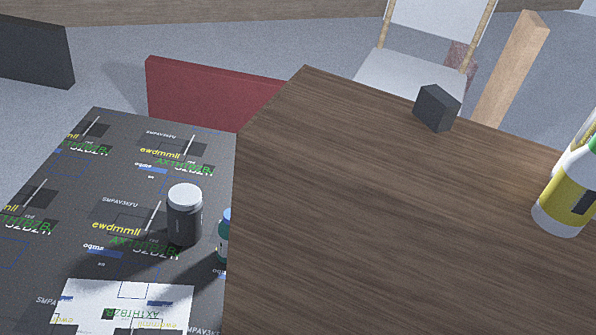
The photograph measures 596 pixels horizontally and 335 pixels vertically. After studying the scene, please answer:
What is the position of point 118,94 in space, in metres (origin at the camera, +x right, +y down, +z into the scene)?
(-0.920, -0.374, 2.297)

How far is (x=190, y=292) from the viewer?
767 mm

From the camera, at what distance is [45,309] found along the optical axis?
0.705 m

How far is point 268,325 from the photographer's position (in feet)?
2.056

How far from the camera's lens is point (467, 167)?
46.8 cm

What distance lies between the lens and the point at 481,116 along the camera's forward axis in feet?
6.290

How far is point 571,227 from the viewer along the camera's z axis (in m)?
0.400

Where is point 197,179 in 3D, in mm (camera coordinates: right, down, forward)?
(-220, 27, 983)

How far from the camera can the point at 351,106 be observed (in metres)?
0.527

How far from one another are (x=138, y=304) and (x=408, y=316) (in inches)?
17.98

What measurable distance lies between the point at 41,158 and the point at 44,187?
3.660 feet

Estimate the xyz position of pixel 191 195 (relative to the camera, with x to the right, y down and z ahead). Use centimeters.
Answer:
(-18.8, 5.0, 79.0)

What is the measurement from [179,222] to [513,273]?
0.557 meters

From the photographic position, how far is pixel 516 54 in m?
1.701

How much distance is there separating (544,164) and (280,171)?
11.33 inches

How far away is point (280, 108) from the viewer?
0.501m

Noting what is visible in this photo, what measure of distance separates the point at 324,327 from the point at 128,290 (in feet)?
1.197
